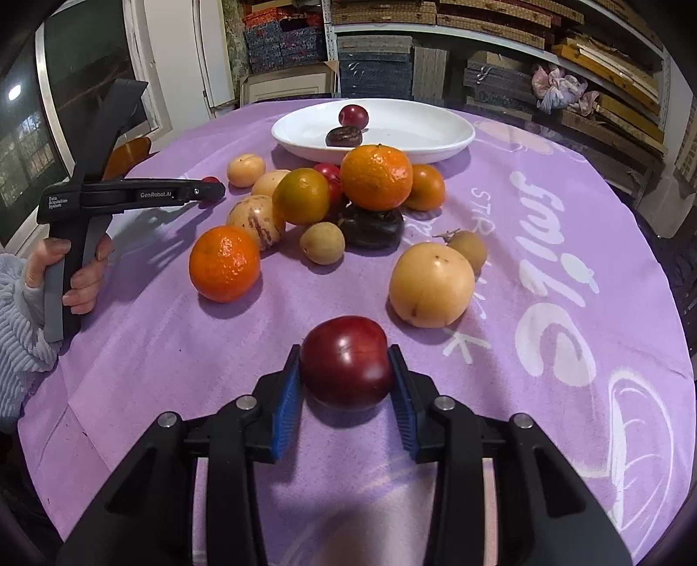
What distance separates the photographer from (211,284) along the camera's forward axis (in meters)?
0.14

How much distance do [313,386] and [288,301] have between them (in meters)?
0.07

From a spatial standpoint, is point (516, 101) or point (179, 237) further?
point (516, 101)

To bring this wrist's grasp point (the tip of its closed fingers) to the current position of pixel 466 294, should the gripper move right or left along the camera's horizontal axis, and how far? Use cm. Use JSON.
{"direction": "right", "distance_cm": 5.9}

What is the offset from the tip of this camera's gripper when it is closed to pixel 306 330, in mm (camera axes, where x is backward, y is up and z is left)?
(-16, 12, 22)

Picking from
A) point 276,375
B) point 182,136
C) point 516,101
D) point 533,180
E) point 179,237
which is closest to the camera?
point 276,375

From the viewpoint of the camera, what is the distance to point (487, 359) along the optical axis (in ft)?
0.40

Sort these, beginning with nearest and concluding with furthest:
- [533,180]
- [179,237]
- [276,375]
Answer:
[276,375]
[179,237]
[533,180]

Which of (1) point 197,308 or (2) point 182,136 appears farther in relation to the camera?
(2) point 182,136

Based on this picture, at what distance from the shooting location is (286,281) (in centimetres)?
17.0

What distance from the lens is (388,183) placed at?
5.85 inches

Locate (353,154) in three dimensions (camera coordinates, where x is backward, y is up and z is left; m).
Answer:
(-0.154, 0.083, -0.005)

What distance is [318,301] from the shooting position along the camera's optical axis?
15.8 centimetres

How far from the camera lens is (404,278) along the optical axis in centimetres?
12.8

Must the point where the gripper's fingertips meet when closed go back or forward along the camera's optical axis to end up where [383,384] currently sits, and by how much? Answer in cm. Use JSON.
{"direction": "back", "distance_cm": 3.4}

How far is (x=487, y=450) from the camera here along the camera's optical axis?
0.201 ft

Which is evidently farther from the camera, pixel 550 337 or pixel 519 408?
pixel 550 337

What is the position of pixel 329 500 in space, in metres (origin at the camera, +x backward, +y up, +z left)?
(-0.087, -0.091, 0.006)

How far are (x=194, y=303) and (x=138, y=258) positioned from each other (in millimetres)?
116

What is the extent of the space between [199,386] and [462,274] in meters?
0.15

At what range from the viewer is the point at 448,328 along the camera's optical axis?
138 mm

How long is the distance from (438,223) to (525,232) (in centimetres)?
8.1

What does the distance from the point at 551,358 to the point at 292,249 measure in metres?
0.19

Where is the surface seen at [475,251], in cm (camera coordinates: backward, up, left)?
(-14.9, 2.1, -7.9)

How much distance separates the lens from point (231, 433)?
6.1 centimetres

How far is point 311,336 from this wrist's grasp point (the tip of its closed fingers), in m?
0.03

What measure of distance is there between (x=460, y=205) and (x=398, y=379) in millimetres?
177
